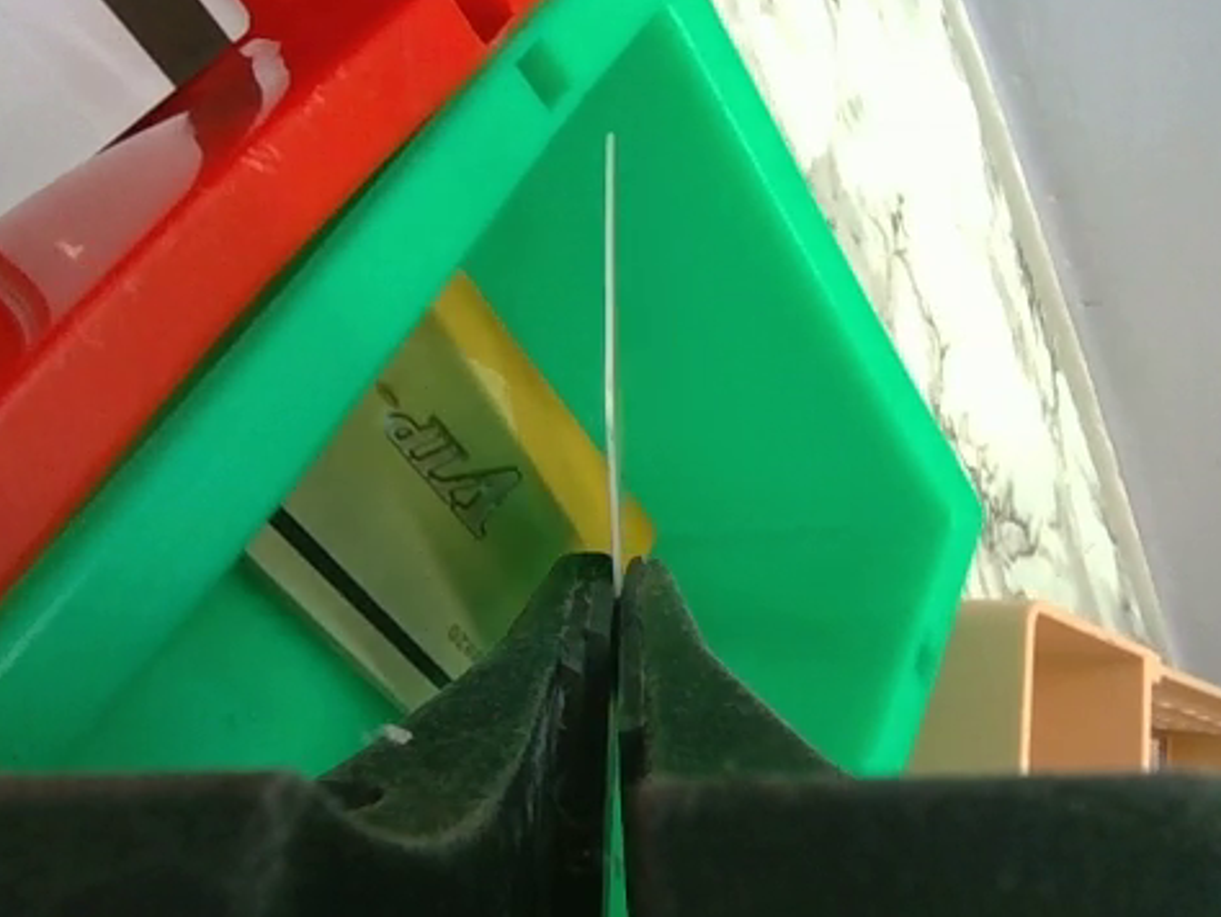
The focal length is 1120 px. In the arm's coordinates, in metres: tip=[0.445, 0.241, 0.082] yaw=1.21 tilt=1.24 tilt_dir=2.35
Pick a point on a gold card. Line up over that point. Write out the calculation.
Gold card: at (449, 493)
Spot straight below the gripper: (396, 587)
Offset right in the picture ≈ 0.010 m
Offset up in the picture ≈ 0.016 m
Picture right, in the arm's axes = (cos(yaw), sin(yaw)) = (cos(1.21), sin(1.21)) = (0.353, 0.936)
Picture up, in the arm's axes = (-sin(yaw), cos(yaw)) = (-0.936, 0.353)
Move = offset right * picture right + offset up * picture up = 0.010 * (0.353, 0.936) + 0.016 * (-0.936, 0.353) = (-0.011, 0.015) m
New position = tip + move = (0.445, 0.241) + (-0.011, 0.015) = (0.434, 0.256) m
Length of the move = sqrt((-0.011)^2 + 0.015^2) = 0.019 m
Already lined up (within 0.02 m)? 0.019 < 0.02, so yes
